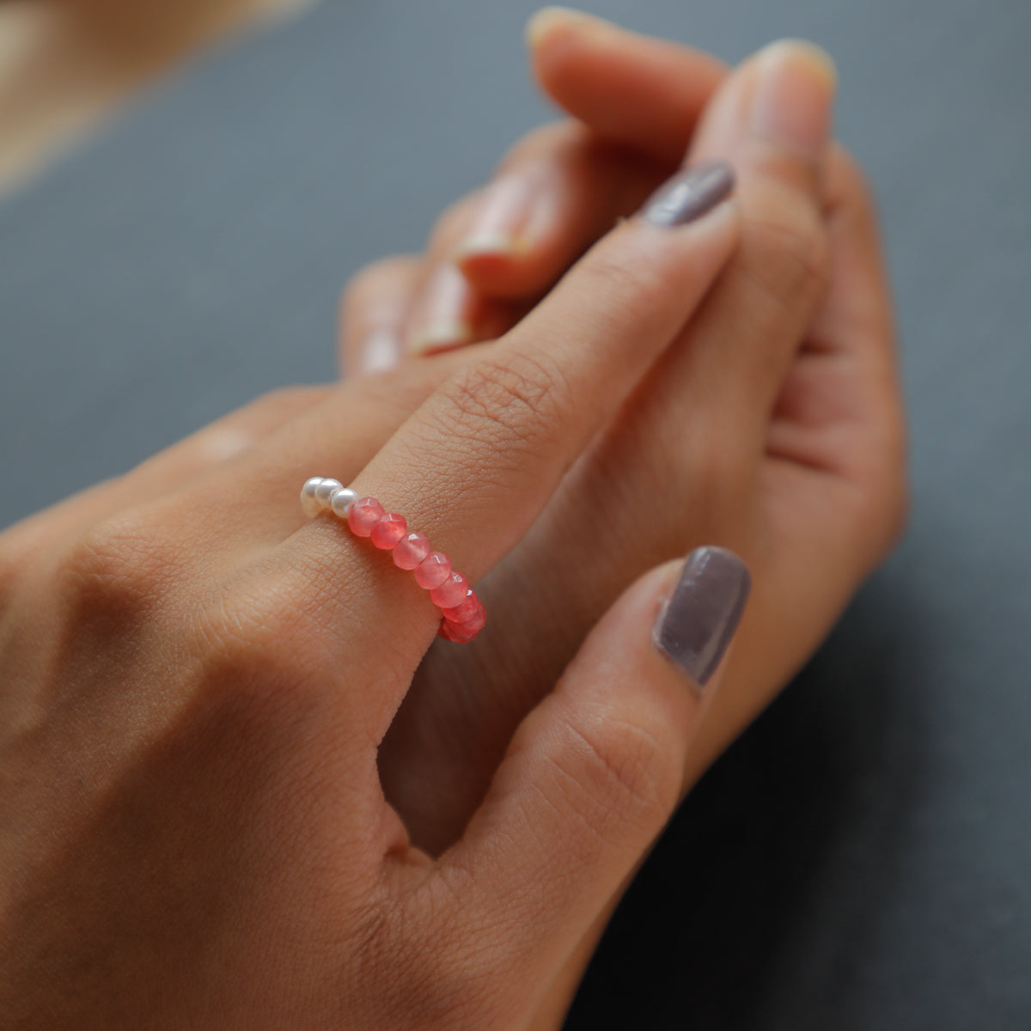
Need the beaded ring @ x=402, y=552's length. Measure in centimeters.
Roughly 2.1 centimeters
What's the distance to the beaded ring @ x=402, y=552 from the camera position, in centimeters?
Roughly 13.5 centimeters
